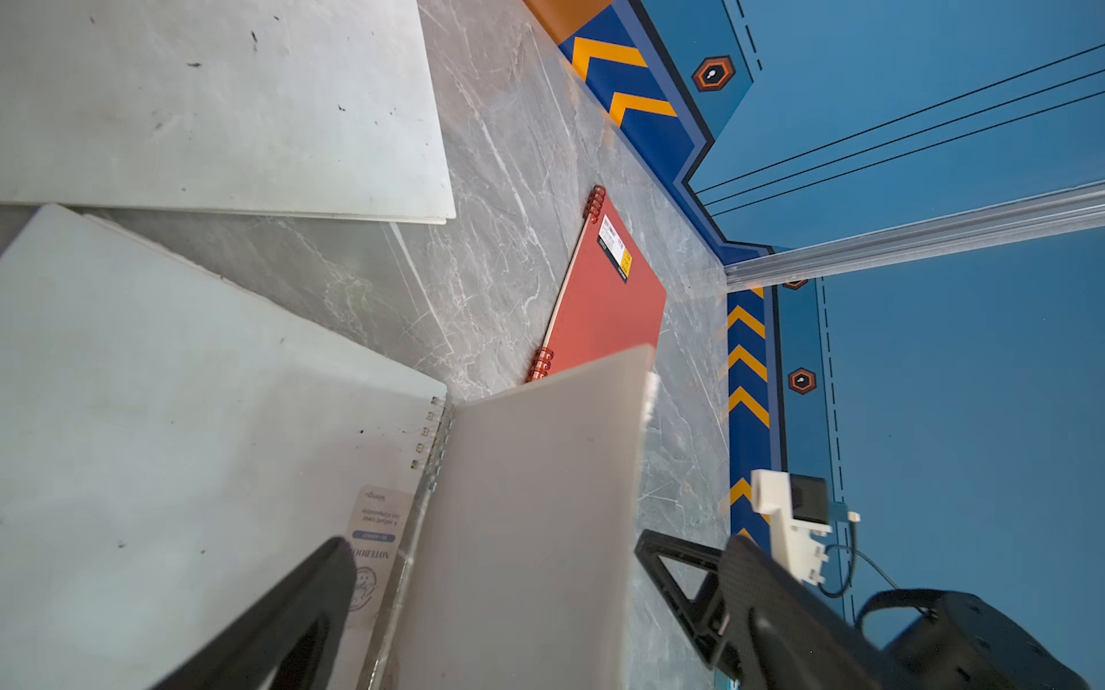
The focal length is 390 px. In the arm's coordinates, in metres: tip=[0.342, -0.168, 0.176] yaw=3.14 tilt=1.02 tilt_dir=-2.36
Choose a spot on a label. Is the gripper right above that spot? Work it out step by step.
Label: pixel (612, 242)
Where the gripper would land: (307, 484)
Gap right in the image: about 0.291 m
Gap up in the image: about 0.210 m
Image right, in the arm's axes = (cos(yaw), sin(yaw)) = (cos(3.14), sin(3.14)) = (-1.000, 0.002)
Image up, in the arm's axes = (-sin(yaw), cos(yaw)) = (-0.002, -1.000)
Move = gap right * image right + gap up * image up = 0.291 * (-1.000, 0.002) + 0.210 * (-0.002, -1.000) = (-0.291, -0.209) m
Goal = tip + move = (0.342, -0.168) + (-0.291, -0.209) = (0.051, -0.377) m
Length of the move = sqrt((-0.291)^2 + (-0.209)^2) = 0.358 m
Lined up (within 0.02 m)? 0.358 >= 0.02, so no
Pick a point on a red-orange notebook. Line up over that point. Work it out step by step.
Red-orange notebook: pixel (608, 312)
Where the gripper would land: (307, 484)
Gap right in the image: about 0.281 m
Gap up in the image: about 0.133 m
Image right, in the arm's axes = (cos(yaw), sin(yaw)) = (cos(3.14), sin(3.14)) = (-1.000, 0.002)
Image up, in the arm's axes = (-sin(yaw), cos(yaw)) = (-0.002, -1.000)
Move = gap right * image right + gap up * image up = 0.281 * (-1.000, 0.002) + 0.133 * (-0.002, -1.000) = (-0.281, -0.132) m
Goal = tip + move = (0.342, -0.168) + (-0.281, -0.132) = (0.061, -0.300) m
Length of the move = sqrt((-0.281)^2 + (-0.132)^2) = 0.310 m
Lined up to begin with (within 0.02 m)? 0.310 >= 0.02, so no
